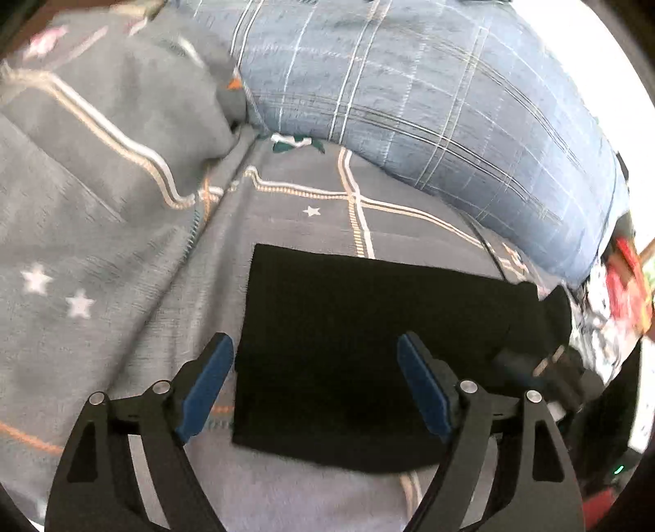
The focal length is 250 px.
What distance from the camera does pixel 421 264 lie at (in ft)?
0.756

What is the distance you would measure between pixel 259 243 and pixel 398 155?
257 mm

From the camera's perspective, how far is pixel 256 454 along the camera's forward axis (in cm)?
10.8

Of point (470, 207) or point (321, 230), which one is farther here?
point (470, 207)

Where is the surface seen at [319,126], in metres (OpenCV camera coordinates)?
(0.004, -0.188, 0.298)

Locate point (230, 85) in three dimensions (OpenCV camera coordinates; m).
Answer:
(-0.101, -0.214, 0.228)

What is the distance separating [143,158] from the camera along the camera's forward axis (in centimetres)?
13.4

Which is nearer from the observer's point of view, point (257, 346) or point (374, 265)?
point (257, 346)

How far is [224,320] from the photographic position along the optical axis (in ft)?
0.481

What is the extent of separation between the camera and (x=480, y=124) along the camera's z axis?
28.2 cm

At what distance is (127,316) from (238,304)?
0.072m

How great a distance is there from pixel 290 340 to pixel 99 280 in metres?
0.118

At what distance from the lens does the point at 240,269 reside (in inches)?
6.68

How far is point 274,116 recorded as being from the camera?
0.954 feet

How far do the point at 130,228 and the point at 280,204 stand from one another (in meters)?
0.133

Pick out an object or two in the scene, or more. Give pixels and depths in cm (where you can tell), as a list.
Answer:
- large blue plaid pillow [429, 94]: 26.4 cm
- grey patterned bedsheet [123, 266]: 11.2 cm
- bunched grey duvet [102, 135]
- black pants [351, 335]: 15.9 cm

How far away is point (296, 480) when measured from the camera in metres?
0.104

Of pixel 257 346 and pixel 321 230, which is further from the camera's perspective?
pixel 321 230
